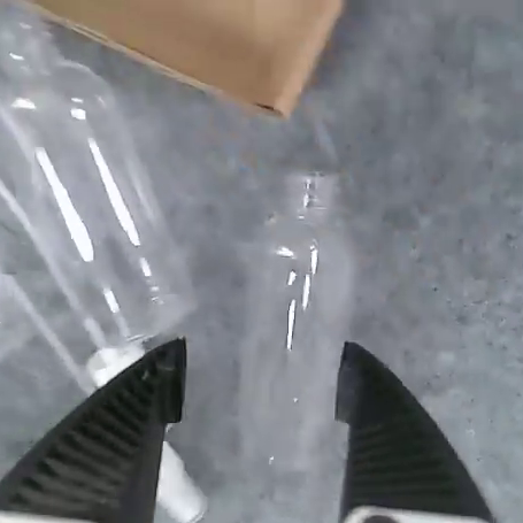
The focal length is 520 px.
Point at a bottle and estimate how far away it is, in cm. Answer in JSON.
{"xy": [299, 287], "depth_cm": 22.3}
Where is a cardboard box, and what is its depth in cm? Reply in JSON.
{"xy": [253, 51], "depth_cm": 19.3}
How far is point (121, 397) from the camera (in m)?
0.112
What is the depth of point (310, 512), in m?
0.258
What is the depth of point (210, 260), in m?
0.216
